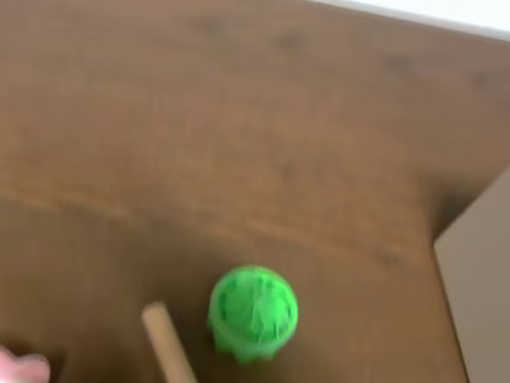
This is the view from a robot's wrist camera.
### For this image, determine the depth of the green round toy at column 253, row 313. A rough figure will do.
10 in.

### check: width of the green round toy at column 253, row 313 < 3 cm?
No.

